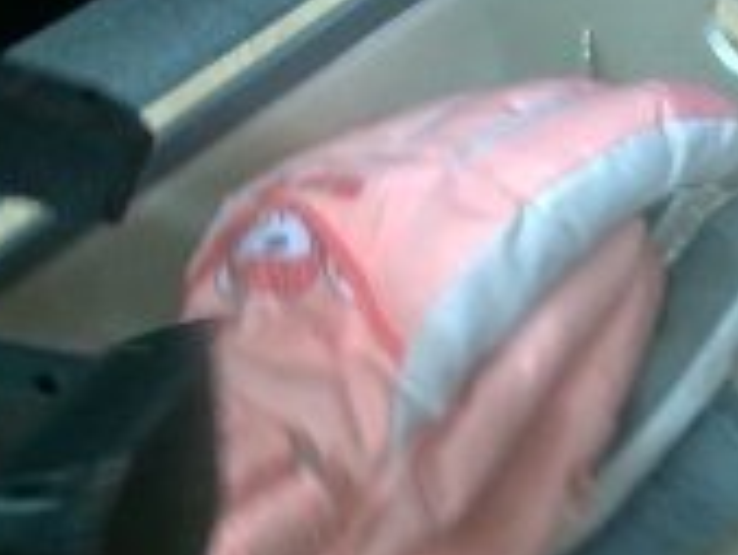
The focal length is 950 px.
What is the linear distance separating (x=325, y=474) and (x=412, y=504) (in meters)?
0.02

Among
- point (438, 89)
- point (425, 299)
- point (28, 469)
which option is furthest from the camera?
point (438, 89)

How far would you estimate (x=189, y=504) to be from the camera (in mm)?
84

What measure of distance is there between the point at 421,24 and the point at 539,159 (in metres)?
0.10

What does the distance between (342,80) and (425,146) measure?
0.07 metres

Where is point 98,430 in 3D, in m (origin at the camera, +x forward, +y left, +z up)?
(0.074, 0.021, -0.012)

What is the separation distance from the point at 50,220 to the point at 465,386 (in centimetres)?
12.3

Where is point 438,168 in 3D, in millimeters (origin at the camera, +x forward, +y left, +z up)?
(190, -14, 21)

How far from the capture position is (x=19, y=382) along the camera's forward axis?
99mm

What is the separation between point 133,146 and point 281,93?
9.9 centimetres

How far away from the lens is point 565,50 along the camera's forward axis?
29.8 cm

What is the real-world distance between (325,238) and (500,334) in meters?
0.04

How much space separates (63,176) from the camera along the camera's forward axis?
168 millimetres

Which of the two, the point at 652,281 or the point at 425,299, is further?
the point at 652,281

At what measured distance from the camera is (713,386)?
22.4cm

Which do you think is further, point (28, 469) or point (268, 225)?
point (268, 225)

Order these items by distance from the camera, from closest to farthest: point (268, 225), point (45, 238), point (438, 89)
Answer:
point (268, 225)
point (45, 238)
point (438, 89)

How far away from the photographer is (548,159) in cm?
18.5

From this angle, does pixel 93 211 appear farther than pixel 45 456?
Yes

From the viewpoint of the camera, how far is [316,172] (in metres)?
0.20

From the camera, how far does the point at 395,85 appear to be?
0.28 m

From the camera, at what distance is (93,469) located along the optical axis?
0.07 m

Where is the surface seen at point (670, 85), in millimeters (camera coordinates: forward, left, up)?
(201, -64, 41)
